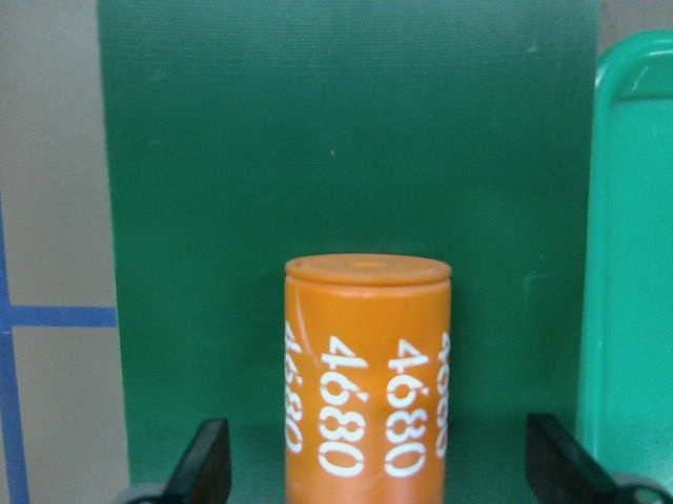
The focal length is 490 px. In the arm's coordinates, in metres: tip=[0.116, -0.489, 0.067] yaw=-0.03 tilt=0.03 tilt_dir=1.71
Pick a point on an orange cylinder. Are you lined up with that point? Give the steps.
Orange cylinder: pixel (368, 343)
Where the gripper would land: (374, 427)
Offset right in the image ≈ -0.003 m
Offset up in the image ≈ 0.037 m
Image right, in the arm's axes = (cos(yaw), sin(yaw)) = (cos(-0.03), sin(-0.03)) = (1.000, -0.030)
Image up, in the arm's axes = (-sin(yaw), cos(yaw)) = (0.030, 1.000)
Move = offset right × image right + offset up × image up = -0.003 × (1.000, -0.030) + 0.037 × (0.030, 1.000) = (-0.002, 0.037) m
Target = tip + move = (0.116, -0.489) + (-0.002, 0.037) = (0.114, -0.452) m
Length of the move = √((-0.002)² + 0.037²) = 0.037 m
Lined up (within 0.02 m)? 0.037 ≥ 0.02, so no
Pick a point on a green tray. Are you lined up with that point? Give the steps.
Green tray: pixel (625, 412)
Where the gripper would land: (374, 427)
Offset right in the image ≈ 0.123 m
Offset up in the image ≈ -0.027 m (measured parallel to the ground, though from here the point appears above the landing spot)
Image right, in the arm's axes = (cos(yaw), sin(yaw)) = (cos(-0.03), sin(-0.03)) = (1.000, -0.030)
Image up, in the arm's axes = (-sin(yaw), cos(yaw)) = (0.030, 1.000)
Move = offset right × image right + offset up × image up = 0.123 × (1.000, -0.030) + (-0.027) × (0.030, 1.000) = (0.122, -0.031) m
Target = tip + move = (0.116, -0.489) + (0.122, -0.031) = (0.238, -0.520) m
Length of the move = √(0.122² + (-0.031)²) = 0.126 m
Lined up (within 0.02 m)? 0.126 ≥ 0.02, so no
